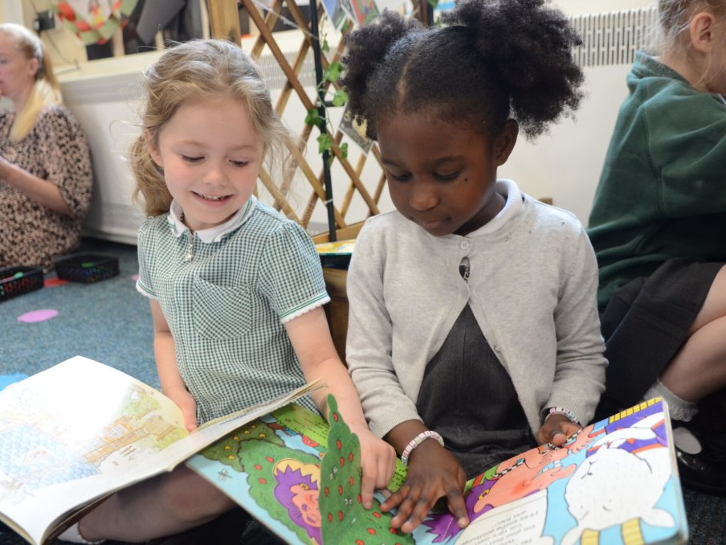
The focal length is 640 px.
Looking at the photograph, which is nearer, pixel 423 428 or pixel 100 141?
pixel 423 428

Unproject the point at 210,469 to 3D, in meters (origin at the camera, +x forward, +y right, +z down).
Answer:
(0.57, -0.14, 0.18)

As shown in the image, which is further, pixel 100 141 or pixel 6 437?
pixel 100 141

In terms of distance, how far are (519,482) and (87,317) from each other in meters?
1.47

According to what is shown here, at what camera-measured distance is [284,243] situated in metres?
0.77

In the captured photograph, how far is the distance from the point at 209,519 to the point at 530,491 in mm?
350

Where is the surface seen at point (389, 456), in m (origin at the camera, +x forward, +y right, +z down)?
(0.64, 0.03, 0.18)

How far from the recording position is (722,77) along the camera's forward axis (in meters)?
0.91

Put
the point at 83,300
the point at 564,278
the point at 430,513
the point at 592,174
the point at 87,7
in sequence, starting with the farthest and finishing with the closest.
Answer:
the point at 87,7 > the point at 83,300 > the point at 592,174 > the point at 564,278 > the point at 430,513

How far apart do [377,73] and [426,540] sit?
47 cm

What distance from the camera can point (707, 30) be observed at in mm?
884

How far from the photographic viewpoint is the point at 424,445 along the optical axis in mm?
660

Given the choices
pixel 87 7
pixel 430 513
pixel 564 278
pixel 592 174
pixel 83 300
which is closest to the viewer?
pixel 430 513

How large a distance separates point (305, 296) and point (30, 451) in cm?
33

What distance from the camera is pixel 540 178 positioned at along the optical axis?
1.54 meters

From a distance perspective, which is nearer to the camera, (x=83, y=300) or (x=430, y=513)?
(x=430, y=513)

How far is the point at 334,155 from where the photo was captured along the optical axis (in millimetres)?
1208

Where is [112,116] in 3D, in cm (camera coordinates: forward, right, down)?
(234, -91, -57)

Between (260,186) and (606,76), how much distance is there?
765 mm

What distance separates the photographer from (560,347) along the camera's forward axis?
0.76 metres

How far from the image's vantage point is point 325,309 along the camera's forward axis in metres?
0.93

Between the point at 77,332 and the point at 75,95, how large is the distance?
1.22 m

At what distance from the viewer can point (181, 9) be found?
206cm
